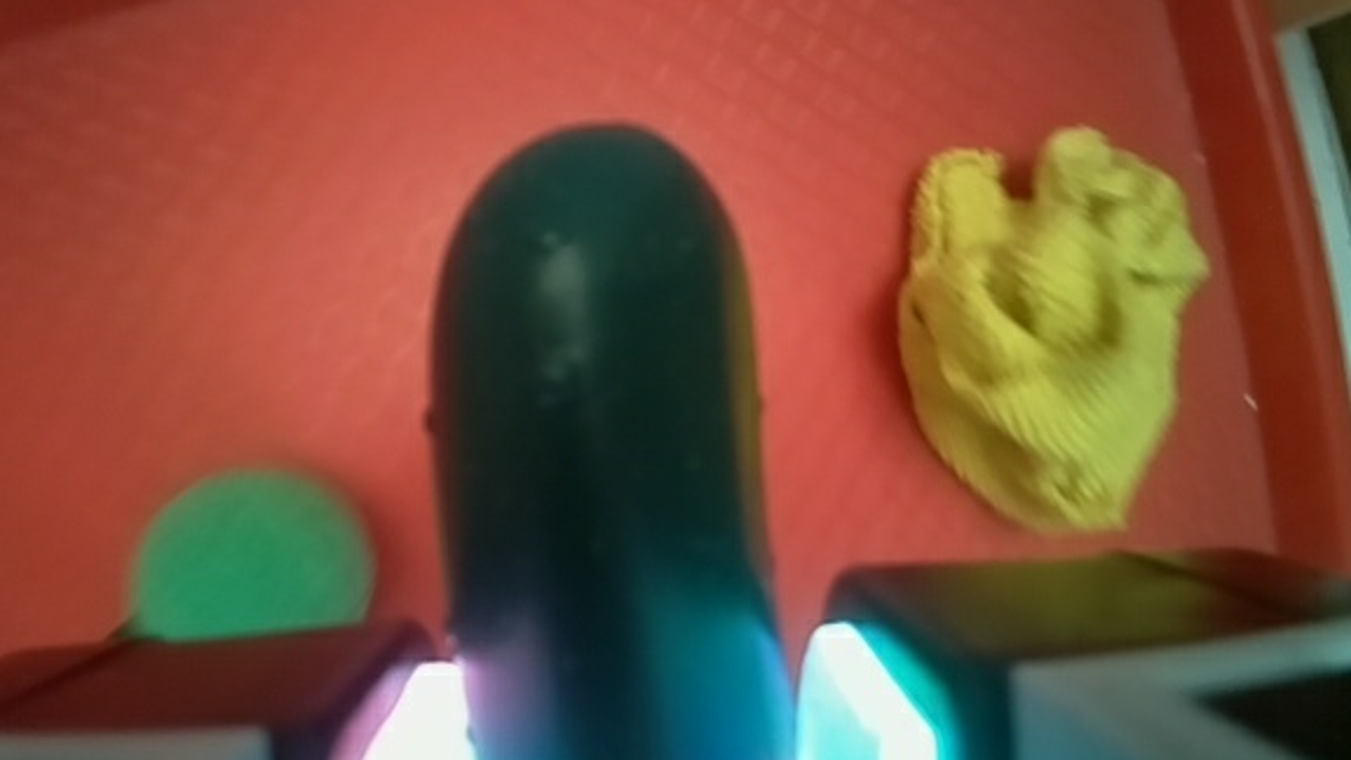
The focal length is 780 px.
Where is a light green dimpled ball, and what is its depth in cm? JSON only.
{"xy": [256, 552], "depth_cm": 12.5}
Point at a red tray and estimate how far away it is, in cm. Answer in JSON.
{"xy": [231, 78], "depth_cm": 14.5}
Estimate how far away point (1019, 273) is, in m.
0.12
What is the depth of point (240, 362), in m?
0.15
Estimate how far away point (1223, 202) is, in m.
0.18
